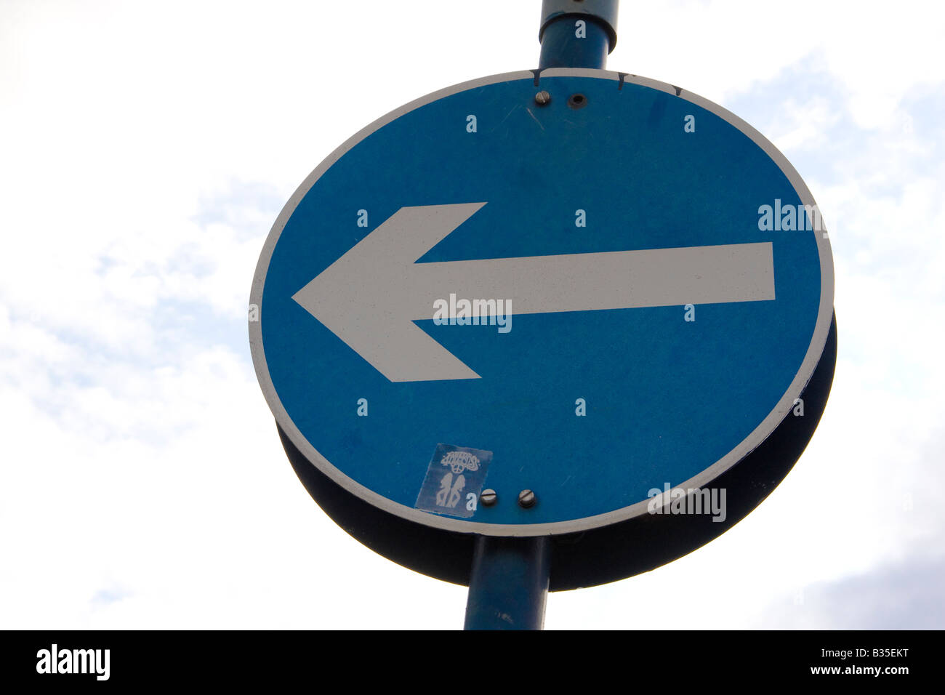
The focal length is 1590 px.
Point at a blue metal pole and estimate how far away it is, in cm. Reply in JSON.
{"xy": [509, 584], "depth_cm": 151.0}
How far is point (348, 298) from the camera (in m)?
1.73
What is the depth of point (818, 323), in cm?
158.6
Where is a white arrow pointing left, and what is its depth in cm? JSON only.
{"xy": [528, 282], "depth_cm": 167.6}
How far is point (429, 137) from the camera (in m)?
1.83
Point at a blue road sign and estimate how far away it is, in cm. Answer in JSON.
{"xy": [542, 299], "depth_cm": 165.9}
